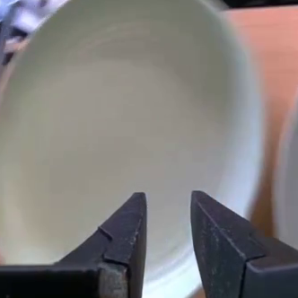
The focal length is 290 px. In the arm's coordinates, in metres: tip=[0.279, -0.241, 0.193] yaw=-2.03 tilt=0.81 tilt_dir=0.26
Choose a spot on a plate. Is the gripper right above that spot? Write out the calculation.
Plate: pixel (118, 110)
Where the gripper would land: (218, 208)
Offset right in the picture ≈ -0.064 m
Offset up in the picture ≈ 0.066 m
Picture right, in the arm's axes = (cos(yaw), sin(yaw)) = (cos(-2.03), sin(-2.03)) = (-0.443, -0.896)
Picture up, in the arm's axes = (-sin(yaw), cos(yaw)) = (0.896, -0.443)
Move = offset right × picture right + offset up × picture up = -0.064 × (-0.443, -0.896) + 0.066 × (0.896, -0.443) = (0.087, 0.028) m
Target = tip + move = (0.279, -0.241) + (0.087, 0.028) = (0.366, -0.213) m
Distance to move = √(0.087² + 0.028²) = 0.091 m
Lined up (within 0.02 m)? 0.091 ≥ 0.02, so no
